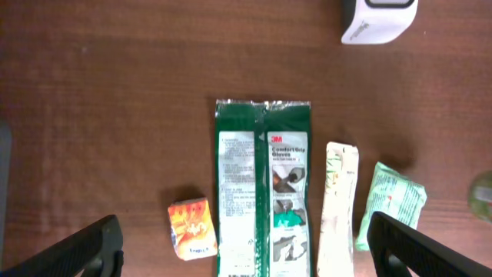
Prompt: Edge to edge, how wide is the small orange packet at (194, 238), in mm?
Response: 56 millimeters.

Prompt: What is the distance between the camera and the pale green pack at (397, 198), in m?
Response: 0.352 meters.

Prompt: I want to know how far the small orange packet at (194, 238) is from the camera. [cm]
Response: 32.7 centimeters.

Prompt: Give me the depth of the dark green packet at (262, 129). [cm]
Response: 36.4 centimeters.

